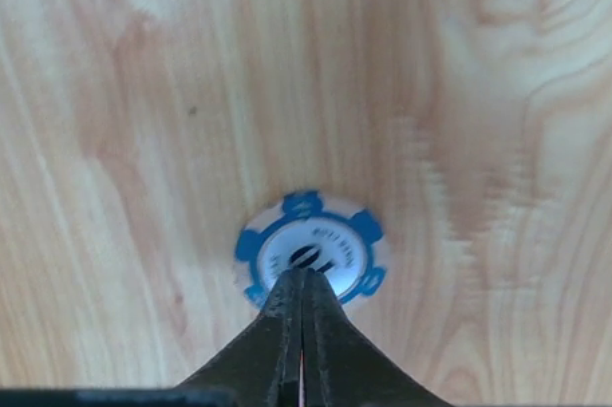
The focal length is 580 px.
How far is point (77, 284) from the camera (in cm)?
15.1
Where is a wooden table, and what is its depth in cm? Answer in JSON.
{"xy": [600, 90], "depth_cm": 13.3}
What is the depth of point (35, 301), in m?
0.153
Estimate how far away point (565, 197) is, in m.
0.148
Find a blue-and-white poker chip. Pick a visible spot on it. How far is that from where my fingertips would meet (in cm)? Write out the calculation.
Where the fingertips would meet: at (302, 283), depth ≈ 14.9 cm
Blue-and-white poker chip: at (326, 240), depth ≈ 14.4 cm
Ahead = object depth - fingertip depth = 14.4 - 14.9 = -0.5 cm
Right of the fingertips ≈ 0.6 cm
Down from the fingertips ≈ -1.1 cm
Distance = √(ahead² + right² + down²) = √((-0.5)² + 0.6² + (-1.1)²) = 1.3 cm
